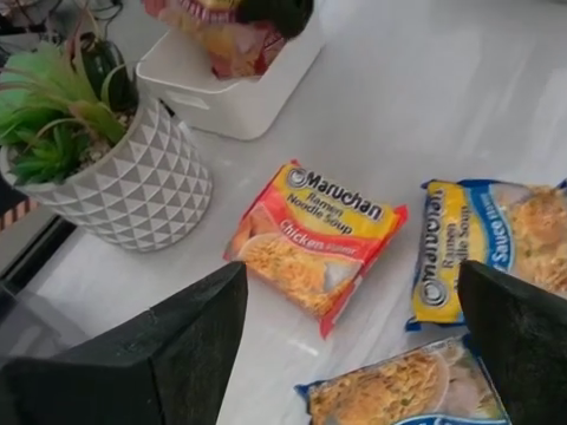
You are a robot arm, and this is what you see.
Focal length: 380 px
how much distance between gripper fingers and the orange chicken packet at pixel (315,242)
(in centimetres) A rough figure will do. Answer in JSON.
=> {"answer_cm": 21}
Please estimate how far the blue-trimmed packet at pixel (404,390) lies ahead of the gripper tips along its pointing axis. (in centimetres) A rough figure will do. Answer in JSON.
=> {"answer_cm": 10}
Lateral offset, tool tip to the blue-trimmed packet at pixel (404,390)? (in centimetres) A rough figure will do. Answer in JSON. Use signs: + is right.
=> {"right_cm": 4}
